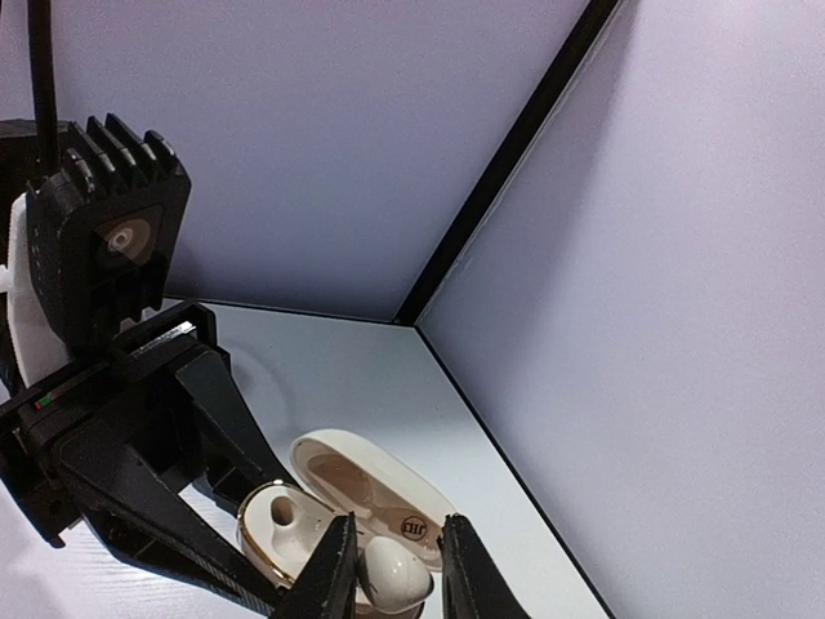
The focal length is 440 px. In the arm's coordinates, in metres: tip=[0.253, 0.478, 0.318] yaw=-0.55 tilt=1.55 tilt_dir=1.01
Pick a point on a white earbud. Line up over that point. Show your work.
White earbud: at (393, 584)
Where the gripper would land: (398, 538)
Offset right in the picture ≈ 0.000 m
Offset up in the picture ≈ -0.012 m
Picture right, in the arm's axes = (cos(yaw), sin(yaw)) = (cos(-0.55), sin(-0.55)) = (0.853, -0.523)
Picture up, in the arm's axes = (-sin(yaw), cos(yaw)) = (0.523, 0.853)
Move = offset right × picture right + offset up × picture up = 0.000 × (0.853, -0.523) + (-0.012) × (0.523, 0.853) = (-0.006, -0.010) m
Goal = tip + move = (0.253, 0.478) + (-0.006, -0.010) = (0.247, 0.468) m
Length of the move = √((-0.006)² + (-0.010)²) = 0.012 m
Lined up to begin with (within 0.02 m)? 0.012 < 0.02, so yes
